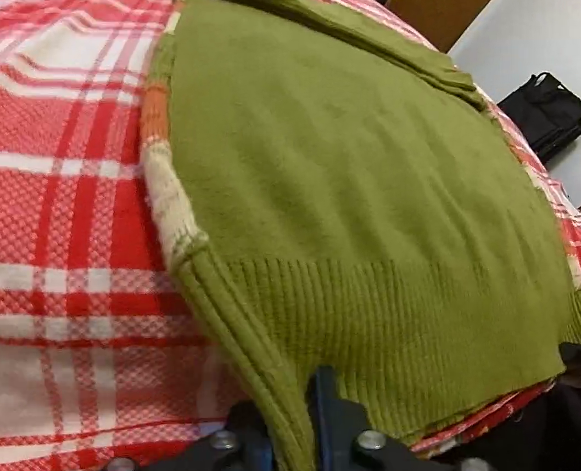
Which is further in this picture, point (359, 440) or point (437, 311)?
point (437, 311)

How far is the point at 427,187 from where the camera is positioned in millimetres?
161

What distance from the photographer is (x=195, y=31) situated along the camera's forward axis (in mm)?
161

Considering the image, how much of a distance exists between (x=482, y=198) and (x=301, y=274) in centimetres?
15.0

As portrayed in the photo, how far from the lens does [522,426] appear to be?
0.574ft

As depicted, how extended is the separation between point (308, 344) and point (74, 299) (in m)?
0.073

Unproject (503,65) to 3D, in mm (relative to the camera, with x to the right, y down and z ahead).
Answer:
(1481, -1294, 1831)

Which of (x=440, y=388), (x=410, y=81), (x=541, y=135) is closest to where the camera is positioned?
(x=440, y=388)

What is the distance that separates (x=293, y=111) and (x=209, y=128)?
0.043 m

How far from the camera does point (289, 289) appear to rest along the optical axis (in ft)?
0.334

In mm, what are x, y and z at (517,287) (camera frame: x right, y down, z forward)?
(139, 26, 171)

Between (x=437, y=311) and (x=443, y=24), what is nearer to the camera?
(x=437, y=311)

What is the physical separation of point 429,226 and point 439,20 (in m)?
2.662

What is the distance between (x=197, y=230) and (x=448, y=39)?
2872 mm

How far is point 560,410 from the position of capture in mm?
162

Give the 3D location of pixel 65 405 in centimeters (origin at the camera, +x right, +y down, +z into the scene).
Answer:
(-7.1, 4.9, 7.6)

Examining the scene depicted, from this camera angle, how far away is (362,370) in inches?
4.40

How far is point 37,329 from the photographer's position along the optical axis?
0.072 metres

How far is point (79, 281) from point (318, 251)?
76 mm

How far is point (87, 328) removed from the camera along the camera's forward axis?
0.080 metres

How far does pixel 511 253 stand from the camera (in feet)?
0.591

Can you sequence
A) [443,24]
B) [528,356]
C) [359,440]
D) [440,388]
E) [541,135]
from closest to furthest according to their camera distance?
[359,440], [440,388], [528,356], [541,135], [443,24]

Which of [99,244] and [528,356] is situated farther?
[528,356]
